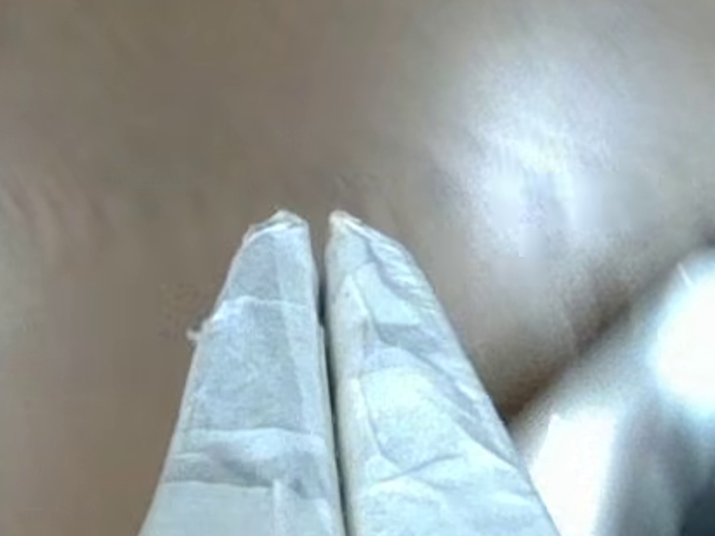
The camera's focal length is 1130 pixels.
Input: I'd like the distance from the camera to the surface at (346, 139). No need to be exact. Say it as you would aloud.
Output: eighty-six centimetres
Input: How far would I have to move to get from the surface at (486, 240) to the surface at (266, 136) in a straight line? No need to be exact. Say it as you would aloud.
Output: eighteen centimetres
Input: Between the surface at (19, 56) and the surface at (346, 139), what's the distance? No need to be exact. Say it as you would aloud.
Output: twenty-six centimetres
Input: Tell me the distance from the viewpoint to the surface at (434, 16). No need to be exact. Say it as you would aloud.
Output: eighty-seven centimetres
Input: How far is the surface at (592, 205) from where the picture was taken? No need to be exact. Say it as you would aloud.
Output: eighty-seven centimetres
